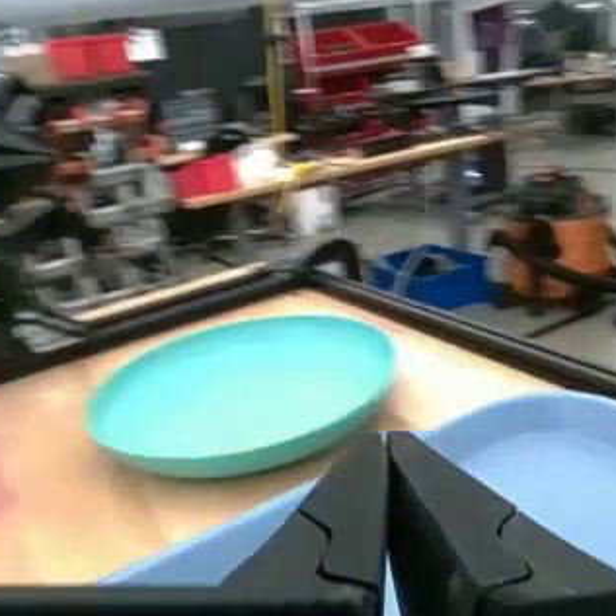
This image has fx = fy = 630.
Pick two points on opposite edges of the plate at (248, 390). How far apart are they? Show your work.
Real size ≈ 23.2 cm
Edges: (89, 429), (394, 368)
Size in pixels = √((394 - 89)² + (429 - 368)²) = 311 px
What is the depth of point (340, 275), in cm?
77.0
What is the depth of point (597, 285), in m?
2.66
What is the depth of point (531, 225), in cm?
266.7
